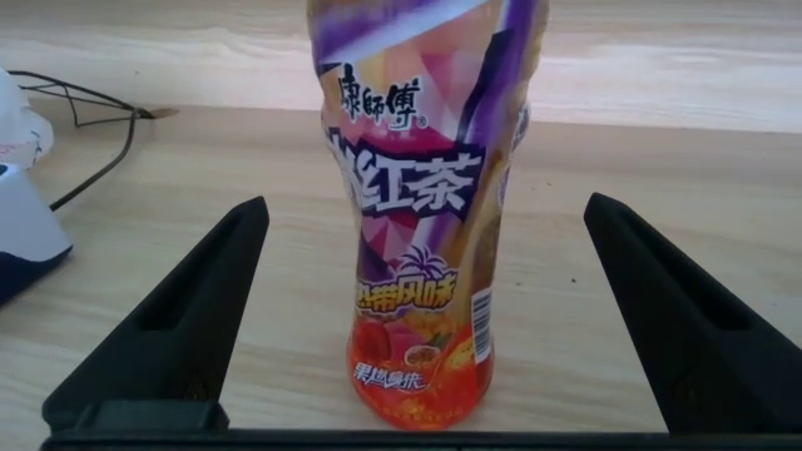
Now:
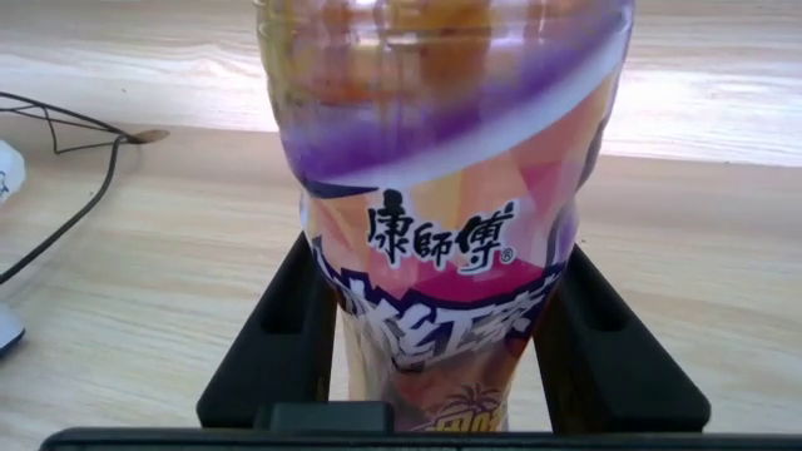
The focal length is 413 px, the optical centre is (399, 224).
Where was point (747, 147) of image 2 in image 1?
[700, 113]
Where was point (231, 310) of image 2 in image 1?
hidden
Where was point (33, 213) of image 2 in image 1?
[62, 170]
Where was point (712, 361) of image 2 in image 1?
hidden
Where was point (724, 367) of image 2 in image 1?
hidden
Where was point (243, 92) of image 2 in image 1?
[248, 71]
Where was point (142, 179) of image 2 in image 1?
[158, 145]
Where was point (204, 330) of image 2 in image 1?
hidden
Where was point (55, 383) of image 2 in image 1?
[99, 283]
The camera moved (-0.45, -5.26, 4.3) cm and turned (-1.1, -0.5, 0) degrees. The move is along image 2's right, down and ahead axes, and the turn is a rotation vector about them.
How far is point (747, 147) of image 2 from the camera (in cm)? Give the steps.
Same point in image 1: (700, 113)
Lens distortion: small
Corrected for the turn = (700, 113) rotated by (1.1, 0.5, 0) degrees = (707, 104)
Parallax in y = 104 - 147 = -43 px
Pixels from centre = 104 - 224 = -120 px
Depth = (focal length × move down - pixels from centre × move ahead) / parallax = (413 × (-5.26) - (-120) × 4.3) / (-43) = (-2172.38 - (-516)) / (-43) = -1656.38 / (-43) = 38.5 cm
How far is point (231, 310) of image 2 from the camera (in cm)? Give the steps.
Same point in image 1: hidden, so can't triangulate
Estimated depth ≈ 25.4 cm
